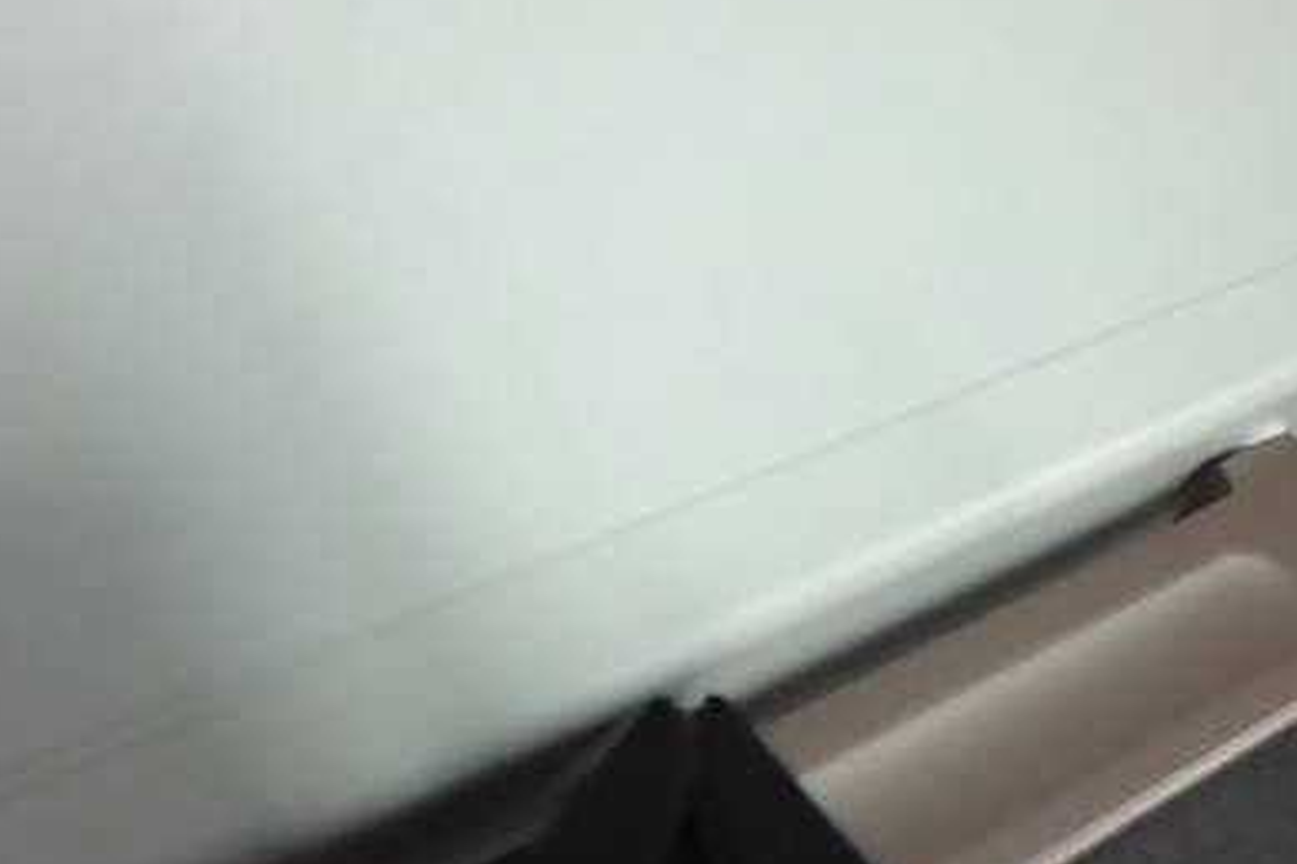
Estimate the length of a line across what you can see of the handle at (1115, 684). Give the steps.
Actual size ≈ 2.2 cm
Endpoints: (1051, 581), (1179, 788)
Size in pixels = √((1179 - 1051)² + (788 - 581)²) = 243 px
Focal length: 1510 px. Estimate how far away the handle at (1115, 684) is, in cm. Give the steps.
Depth = focal length × actual size / size in pixels = 1510 × 2.2 / 243 = 13.7 cm
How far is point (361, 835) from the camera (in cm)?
11.2
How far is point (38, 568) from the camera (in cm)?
11.4
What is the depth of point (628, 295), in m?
0.141
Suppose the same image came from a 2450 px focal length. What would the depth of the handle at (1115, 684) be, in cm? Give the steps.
Depth = focal length × actual size / size in pixels = 2450 × 2.2 / 243 = 22.2 cm
